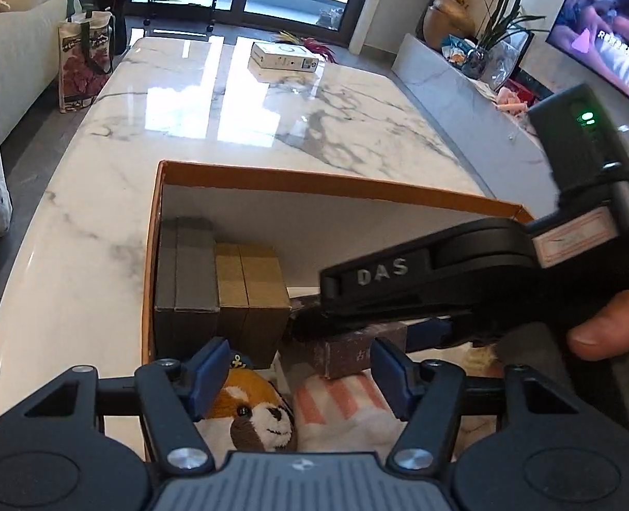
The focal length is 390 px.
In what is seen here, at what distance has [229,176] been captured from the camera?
22.0cm

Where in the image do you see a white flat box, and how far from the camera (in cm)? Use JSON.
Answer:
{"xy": [285, 57], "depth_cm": 66.2}

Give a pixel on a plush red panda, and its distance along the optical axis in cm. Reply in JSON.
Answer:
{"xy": [256, 416], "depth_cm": 17.8}

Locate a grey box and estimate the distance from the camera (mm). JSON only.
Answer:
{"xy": [189, 271], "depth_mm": 201}

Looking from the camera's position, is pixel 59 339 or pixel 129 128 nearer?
pixel 59 339

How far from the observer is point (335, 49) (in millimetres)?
2398

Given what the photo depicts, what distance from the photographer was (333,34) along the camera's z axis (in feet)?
8.080

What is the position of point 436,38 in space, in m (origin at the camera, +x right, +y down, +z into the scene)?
(0.733, -1.281, 1.942)

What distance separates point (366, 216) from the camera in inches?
10.78

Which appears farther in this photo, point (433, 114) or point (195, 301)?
point (433, 114)

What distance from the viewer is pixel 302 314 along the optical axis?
214mm

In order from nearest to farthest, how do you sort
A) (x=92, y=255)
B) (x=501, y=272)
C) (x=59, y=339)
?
(x=501, y=272) < (x=59, y=339) < (x=92, y=255)

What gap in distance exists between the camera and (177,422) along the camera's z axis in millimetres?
70

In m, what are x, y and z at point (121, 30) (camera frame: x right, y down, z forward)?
(-0.897, -1.063, 1.418)

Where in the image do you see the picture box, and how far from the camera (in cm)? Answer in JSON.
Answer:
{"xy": [351, 349], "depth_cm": 20.3}

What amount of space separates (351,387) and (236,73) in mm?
582

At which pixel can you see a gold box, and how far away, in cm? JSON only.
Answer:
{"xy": [251, 287], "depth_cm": 22.5}

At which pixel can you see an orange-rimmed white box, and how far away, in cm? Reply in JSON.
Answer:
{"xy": [325, 183], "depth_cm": 24.3}

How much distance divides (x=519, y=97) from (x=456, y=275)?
6.006ft

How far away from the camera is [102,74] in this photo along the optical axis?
1101 mm

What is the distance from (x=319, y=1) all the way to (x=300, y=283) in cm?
275.6

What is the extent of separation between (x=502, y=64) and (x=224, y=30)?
1.688 metres

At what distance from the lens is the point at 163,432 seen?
66 mm
